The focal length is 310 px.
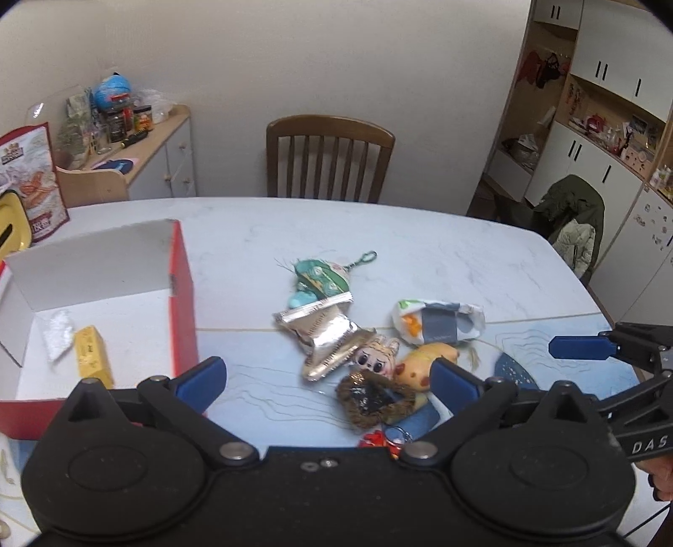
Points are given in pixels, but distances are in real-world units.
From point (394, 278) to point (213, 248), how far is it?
27.7cm

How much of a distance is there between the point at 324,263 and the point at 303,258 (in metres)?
0.075

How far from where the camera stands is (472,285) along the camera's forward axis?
0.471 m

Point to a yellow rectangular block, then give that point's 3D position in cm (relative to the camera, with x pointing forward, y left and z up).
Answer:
(94, 356), at (26.1, 25.3, -7.4)

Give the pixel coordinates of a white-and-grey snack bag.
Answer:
[440,322]

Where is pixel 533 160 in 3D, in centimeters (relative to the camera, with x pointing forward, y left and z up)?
(214.5, -177.6, 110.6)

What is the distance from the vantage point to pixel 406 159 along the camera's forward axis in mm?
1196

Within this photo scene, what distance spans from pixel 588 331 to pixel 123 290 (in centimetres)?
76.6

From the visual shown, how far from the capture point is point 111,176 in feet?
1.613

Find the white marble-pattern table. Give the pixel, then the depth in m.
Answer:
(421, 244), 0.529 m

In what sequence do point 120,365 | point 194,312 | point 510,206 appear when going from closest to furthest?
point 120,365
point 194,312
point 510,206

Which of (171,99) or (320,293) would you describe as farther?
(171,99)

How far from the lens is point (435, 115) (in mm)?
1058

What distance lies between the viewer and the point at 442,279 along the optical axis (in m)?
0.471

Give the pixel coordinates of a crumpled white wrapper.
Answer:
(59,333)

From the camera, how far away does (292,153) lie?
1024mm

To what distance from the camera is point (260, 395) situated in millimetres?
304

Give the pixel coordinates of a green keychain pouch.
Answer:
(326, 278)

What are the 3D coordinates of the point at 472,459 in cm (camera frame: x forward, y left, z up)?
(5.3, -3.0, -3.6)

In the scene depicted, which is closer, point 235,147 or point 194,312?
point 194,312

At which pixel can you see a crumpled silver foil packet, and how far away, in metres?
(326,337), 0.326 metres

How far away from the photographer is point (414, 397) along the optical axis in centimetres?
29.1

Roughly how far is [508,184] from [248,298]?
9.473 ft
